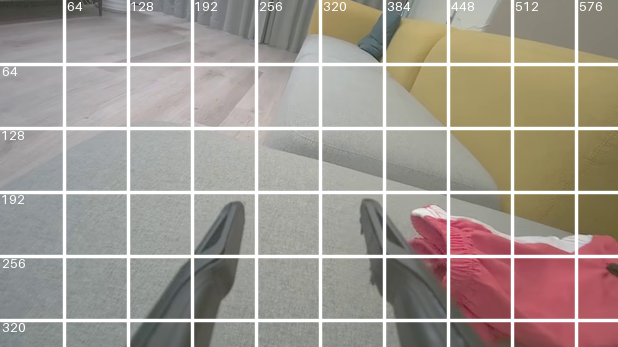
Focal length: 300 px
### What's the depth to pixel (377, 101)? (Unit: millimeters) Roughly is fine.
918 millimetres

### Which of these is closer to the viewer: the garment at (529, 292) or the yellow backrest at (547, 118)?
the garment

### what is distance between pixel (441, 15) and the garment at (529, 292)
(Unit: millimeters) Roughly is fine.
2510 millimetres

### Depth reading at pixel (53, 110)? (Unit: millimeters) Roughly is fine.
1012 millimetres

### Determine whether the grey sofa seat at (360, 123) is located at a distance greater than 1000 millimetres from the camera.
no

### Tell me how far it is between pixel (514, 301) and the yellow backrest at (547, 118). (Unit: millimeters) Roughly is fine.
627 millimetres

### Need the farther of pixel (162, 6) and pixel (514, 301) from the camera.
pixel (162, 6)

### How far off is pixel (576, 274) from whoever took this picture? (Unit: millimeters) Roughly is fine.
268 millimetres

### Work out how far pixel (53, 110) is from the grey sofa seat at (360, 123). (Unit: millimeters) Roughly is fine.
1090 millimetres

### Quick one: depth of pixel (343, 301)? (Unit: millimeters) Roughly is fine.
235 millimetres

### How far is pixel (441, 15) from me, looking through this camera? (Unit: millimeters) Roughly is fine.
2252 millimetres

